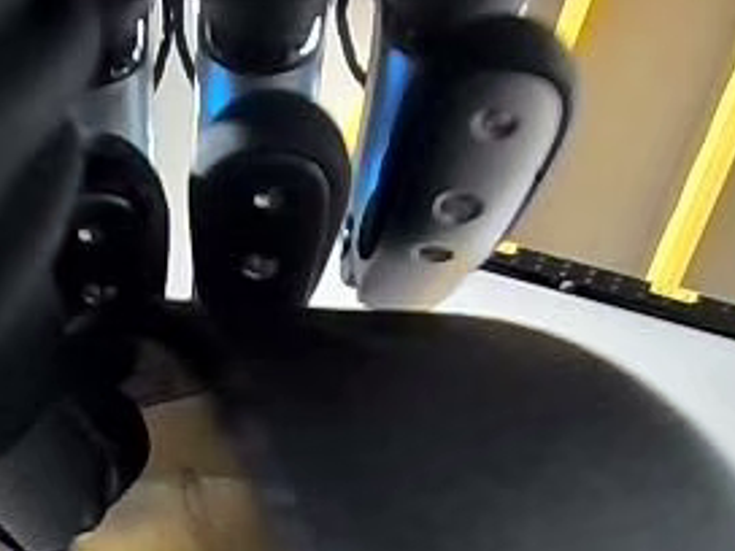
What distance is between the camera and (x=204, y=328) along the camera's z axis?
8.4 centimetres

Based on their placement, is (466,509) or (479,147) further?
(479,147)

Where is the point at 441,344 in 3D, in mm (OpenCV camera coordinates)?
(7, 7, 81)

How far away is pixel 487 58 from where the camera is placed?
0.085 m

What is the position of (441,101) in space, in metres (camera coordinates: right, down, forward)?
(0.006, -0.017, 0.088)

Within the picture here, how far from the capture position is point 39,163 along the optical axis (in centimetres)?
6.4

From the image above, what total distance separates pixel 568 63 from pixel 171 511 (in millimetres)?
61

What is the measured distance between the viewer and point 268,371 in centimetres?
7.8

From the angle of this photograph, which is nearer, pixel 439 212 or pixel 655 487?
pixel 655 487

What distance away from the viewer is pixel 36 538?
3.35 inches

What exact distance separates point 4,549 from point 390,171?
6.2 cm

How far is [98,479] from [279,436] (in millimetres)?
27

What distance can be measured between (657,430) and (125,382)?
51 mm

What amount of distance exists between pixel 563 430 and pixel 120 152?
5.5 centimetres

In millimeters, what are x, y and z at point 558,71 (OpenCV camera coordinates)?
(18, -20, 91)

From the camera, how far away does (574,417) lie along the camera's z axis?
0.075 metres

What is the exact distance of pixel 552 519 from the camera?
6.6 cm

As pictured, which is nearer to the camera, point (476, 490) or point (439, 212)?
point (476, 490)

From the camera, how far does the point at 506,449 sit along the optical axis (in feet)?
0.233

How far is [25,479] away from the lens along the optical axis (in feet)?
0.260

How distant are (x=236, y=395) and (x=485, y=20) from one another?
0.137ft
